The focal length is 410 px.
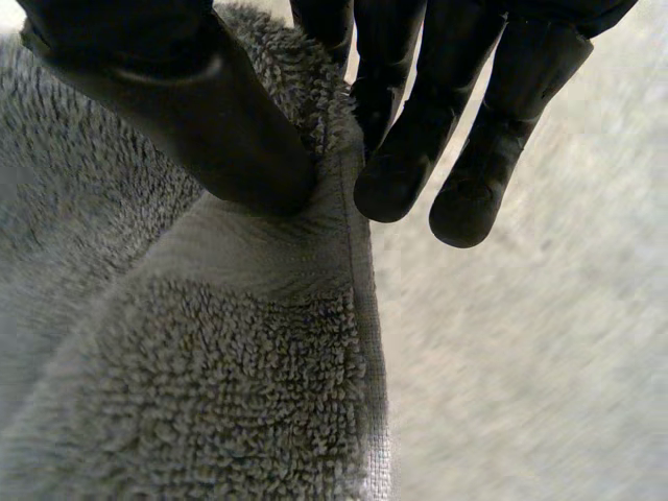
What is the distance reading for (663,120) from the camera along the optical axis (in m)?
0.596

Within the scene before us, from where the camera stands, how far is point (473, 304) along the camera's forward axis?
632 millimetres

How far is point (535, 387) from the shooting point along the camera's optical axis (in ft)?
1.965

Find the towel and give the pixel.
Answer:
[209, 397]

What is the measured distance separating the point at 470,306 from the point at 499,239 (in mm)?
112

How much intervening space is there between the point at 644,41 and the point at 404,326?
1.846 ft

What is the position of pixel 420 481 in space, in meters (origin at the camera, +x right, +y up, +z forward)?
(0.137, -0.359, 0.623)

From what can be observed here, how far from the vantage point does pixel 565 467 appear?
57.9 centimetres

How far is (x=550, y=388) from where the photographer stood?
594 mm

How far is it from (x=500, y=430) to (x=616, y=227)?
0.344 meters

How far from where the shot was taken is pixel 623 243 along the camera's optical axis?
1.939 ft

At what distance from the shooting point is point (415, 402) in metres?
0.638

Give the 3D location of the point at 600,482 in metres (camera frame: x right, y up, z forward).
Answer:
(0.377, -0.329, 0.568)

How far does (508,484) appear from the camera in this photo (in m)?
0.594

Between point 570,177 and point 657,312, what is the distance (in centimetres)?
22.4
